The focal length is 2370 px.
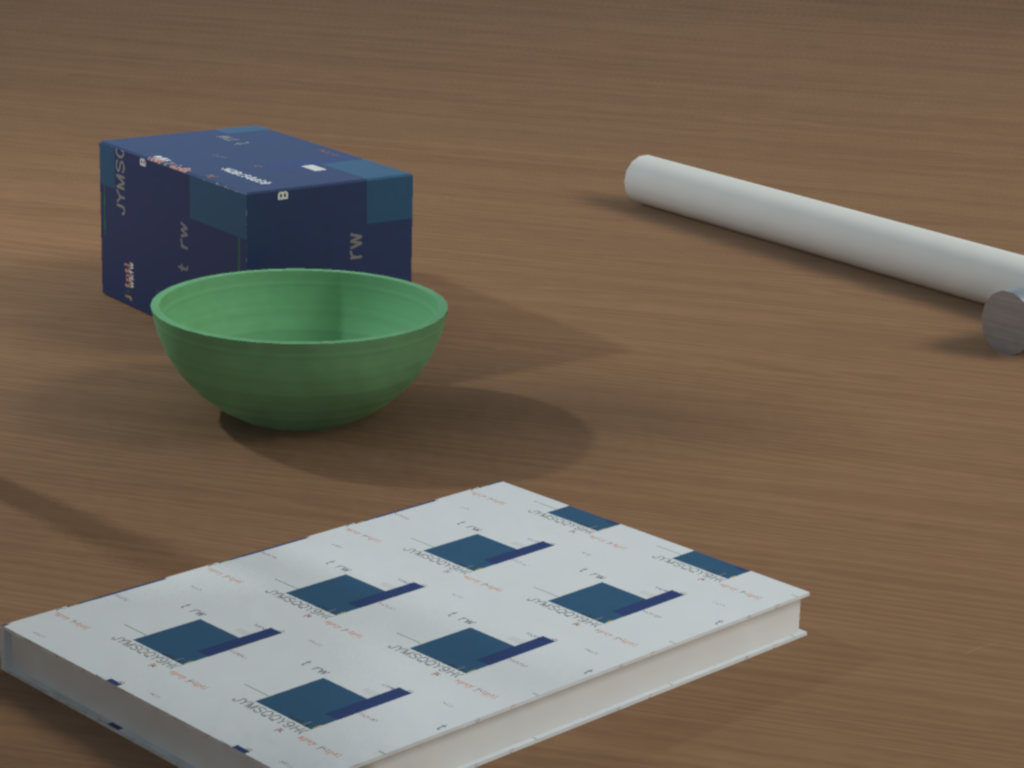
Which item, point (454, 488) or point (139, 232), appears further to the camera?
point (139, 232)

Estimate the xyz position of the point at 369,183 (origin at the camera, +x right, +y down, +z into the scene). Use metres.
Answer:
(-0.057, -0.080, 0.943)

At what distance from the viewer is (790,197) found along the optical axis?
3.720 ft

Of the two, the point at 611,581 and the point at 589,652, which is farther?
the point at 611,581

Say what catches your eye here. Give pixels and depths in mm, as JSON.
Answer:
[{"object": "box", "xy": [244, 210], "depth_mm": 913}]

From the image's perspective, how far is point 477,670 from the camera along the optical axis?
61.3 centimetres

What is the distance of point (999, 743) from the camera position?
0.61 m

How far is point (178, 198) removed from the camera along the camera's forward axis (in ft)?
3.13

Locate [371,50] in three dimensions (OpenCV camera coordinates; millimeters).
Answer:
(-101, -240, 1705)

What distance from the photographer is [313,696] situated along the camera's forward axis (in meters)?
0.59

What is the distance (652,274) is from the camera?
1.08 metres

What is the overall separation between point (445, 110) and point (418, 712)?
92.6 centimetres

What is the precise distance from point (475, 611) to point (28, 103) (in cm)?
89.0

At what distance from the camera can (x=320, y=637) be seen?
0.63 m

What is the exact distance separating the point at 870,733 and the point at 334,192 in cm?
39.5

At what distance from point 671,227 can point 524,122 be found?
28.9cm

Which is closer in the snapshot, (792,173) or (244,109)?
(792,173)

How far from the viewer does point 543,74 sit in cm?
162.4
